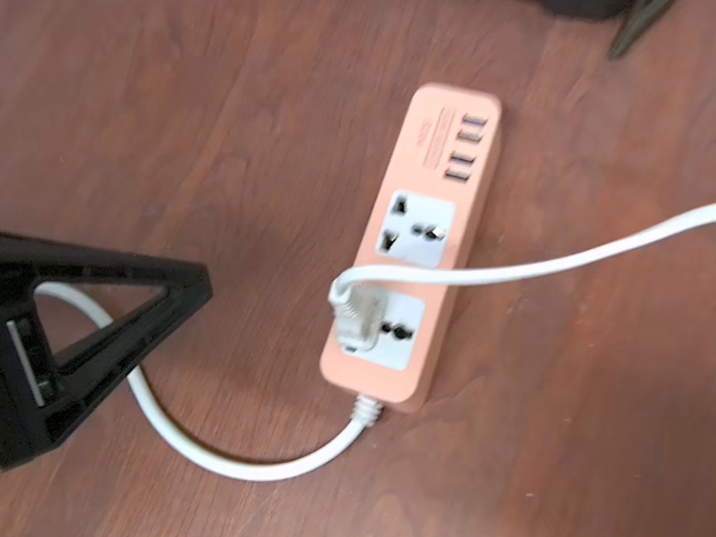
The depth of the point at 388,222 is 261 millimetres.
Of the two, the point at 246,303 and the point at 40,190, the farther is the point at 40,190.
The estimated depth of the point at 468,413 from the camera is 248 millimetres.
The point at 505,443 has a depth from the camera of 237 millimetres.
